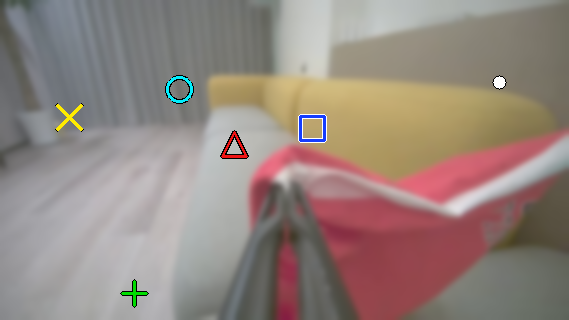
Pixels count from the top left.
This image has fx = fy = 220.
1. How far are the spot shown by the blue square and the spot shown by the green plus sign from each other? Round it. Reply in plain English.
I get 42 inches.
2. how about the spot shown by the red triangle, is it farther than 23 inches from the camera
yes
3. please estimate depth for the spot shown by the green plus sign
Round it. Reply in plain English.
It's roughly 29 inches from the lens.
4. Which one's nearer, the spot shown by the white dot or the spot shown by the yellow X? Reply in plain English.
The spot shown by the white dot, I think.
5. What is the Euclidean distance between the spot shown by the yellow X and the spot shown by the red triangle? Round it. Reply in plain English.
~131 inches
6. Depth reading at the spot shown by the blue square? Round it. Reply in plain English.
It's 47 inches away.
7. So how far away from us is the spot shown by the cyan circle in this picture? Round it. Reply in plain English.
I'd estimate 125 inches.
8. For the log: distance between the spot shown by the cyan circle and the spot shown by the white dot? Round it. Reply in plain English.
About 138 inches apart.
